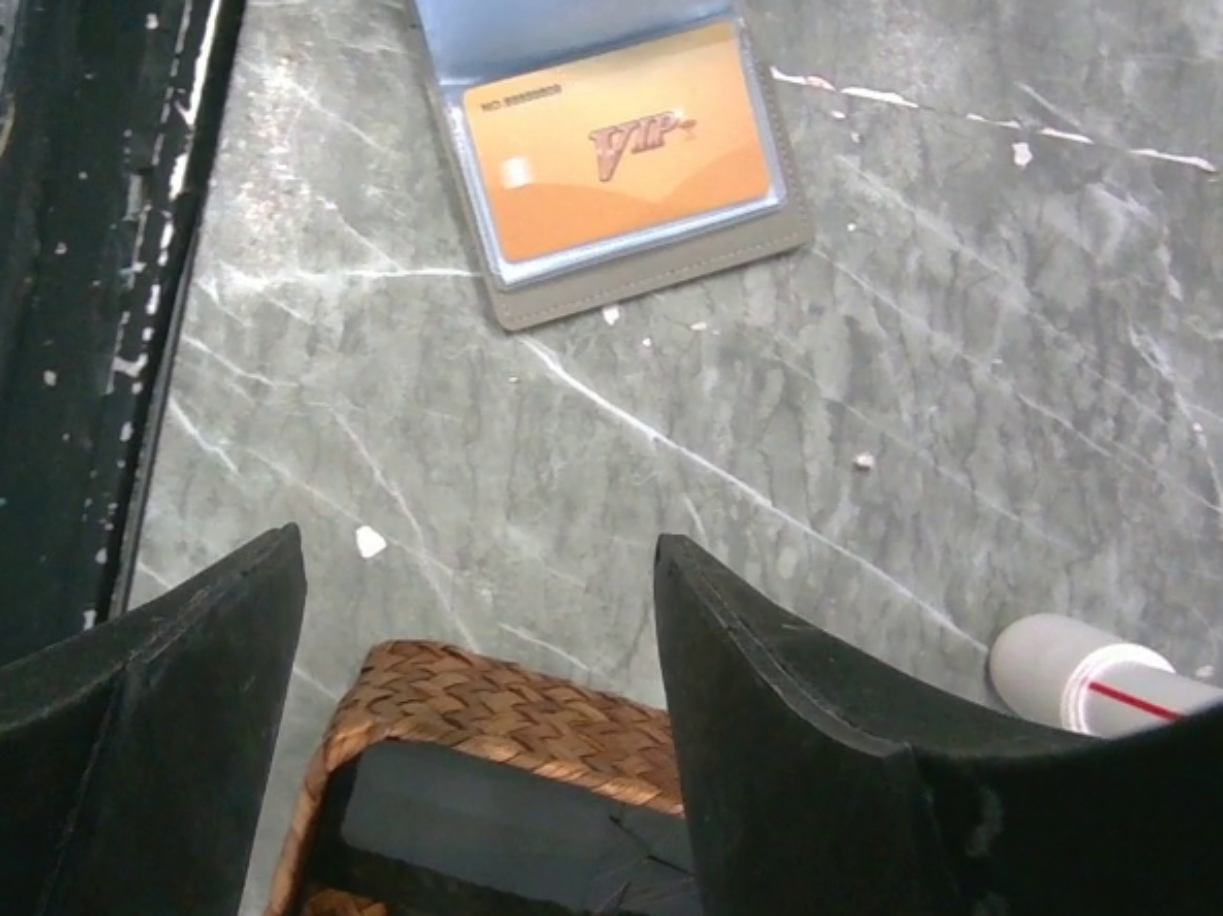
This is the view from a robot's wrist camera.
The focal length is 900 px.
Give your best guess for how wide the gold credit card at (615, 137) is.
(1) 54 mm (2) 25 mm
1
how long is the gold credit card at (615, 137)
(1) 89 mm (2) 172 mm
1
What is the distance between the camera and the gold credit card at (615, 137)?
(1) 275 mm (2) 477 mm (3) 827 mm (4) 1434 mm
1
